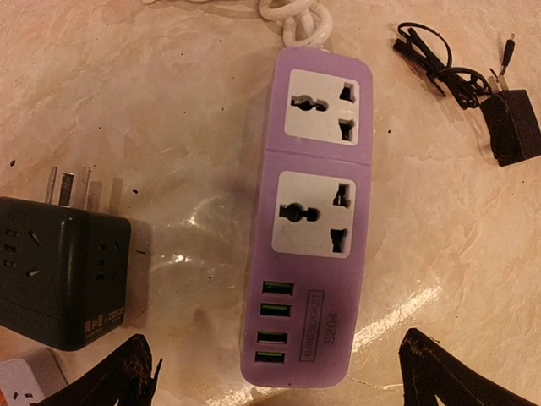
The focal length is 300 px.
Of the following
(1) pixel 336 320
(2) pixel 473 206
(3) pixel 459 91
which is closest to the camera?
(1) pixel 336 320

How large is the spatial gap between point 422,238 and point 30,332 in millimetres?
201

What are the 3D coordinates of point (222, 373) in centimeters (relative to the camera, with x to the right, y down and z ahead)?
(-2.6, 9.2, 14.3)

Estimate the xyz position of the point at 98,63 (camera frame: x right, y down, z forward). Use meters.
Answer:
(-0.112, -0.090, 0.156)

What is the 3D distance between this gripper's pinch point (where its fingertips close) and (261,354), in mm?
28

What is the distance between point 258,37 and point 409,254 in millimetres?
157

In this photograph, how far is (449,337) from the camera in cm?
15.3

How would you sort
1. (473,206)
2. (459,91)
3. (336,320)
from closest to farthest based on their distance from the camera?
1. (336,320)
2. (459,91)
3. (473,206)

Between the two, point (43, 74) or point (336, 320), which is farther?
point (43, 74)

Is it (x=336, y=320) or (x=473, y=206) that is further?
(x=473, y=206)

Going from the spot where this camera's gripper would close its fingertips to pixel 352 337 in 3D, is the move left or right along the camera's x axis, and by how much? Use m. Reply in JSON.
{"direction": "right", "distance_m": 0.035}

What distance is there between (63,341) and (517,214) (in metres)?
0.273

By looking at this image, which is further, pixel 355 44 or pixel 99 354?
pixel 355 44

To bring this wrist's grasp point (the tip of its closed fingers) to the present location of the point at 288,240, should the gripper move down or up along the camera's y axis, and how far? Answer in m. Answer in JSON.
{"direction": "up", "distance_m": 0.036}

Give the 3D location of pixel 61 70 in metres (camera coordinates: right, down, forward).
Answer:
(-0.143, -0.090, 0.154)

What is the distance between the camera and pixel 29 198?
14.5 centimetres

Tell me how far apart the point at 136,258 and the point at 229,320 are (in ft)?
0.194

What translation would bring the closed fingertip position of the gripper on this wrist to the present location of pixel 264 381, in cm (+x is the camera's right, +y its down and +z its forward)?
(-0.4, 2.7, 2.0)

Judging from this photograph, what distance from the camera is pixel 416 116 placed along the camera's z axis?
165 millimetres

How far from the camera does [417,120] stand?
0.165m

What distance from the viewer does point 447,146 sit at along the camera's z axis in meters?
0.165

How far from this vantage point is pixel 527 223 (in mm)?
165

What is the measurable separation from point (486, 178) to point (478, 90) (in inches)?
2.34

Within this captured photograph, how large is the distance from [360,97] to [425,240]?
0.295 ft

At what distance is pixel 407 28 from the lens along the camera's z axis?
173mm

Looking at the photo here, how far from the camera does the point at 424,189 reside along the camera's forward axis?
16.1cm

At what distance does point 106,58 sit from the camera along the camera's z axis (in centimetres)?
15.7
